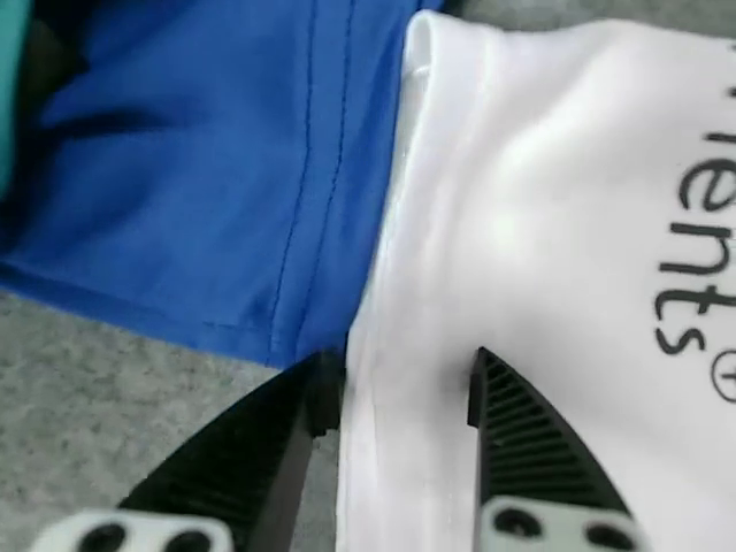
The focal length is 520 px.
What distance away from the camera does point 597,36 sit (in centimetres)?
10.5

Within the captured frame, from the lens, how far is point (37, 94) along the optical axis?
3.96 inches

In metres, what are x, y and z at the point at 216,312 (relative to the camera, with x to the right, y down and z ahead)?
(-0.030, 0.009, 0.114)

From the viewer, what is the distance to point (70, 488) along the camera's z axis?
0.435 ft

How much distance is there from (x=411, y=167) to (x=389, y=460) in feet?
0.23

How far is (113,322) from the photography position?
11.5cm

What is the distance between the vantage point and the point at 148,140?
4.29 inches

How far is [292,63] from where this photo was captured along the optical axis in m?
0.10

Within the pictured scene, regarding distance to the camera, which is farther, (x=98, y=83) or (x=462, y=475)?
(x=462, y=475)

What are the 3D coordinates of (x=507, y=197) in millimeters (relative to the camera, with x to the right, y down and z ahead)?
(33, -16, 113)

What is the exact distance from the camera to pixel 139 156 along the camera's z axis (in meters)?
0.11

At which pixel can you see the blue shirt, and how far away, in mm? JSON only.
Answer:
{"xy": [194, 148], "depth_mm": 109}

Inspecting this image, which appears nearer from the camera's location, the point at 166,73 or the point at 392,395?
the point at 166,73

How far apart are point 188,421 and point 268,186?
0.200 feet

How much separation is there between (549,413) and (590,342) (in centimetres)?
3.1

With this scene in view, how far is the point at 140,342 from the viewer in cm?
12.3

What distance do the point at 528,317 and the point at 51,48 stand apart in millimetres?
111
